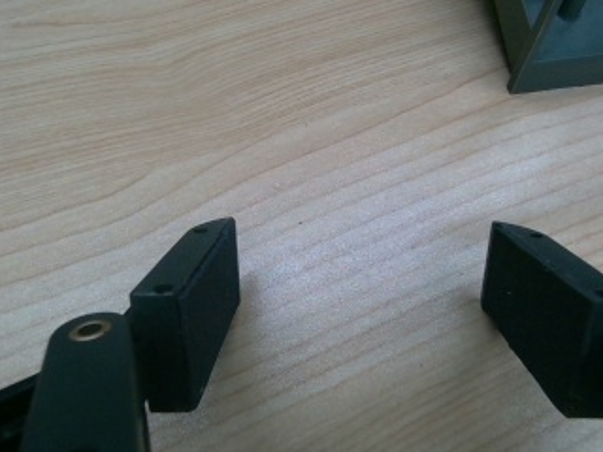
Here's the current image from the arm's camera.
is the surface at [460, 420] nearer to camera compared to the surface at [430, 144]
yes
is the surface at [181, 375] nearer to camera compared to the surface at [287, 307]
yes
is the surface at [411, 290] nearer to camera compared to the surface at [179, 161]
yes
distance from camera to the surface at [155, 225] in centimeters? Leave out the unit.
12.4
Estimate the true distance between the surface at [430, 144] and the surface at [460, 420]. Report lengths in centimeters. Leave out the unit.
8.4
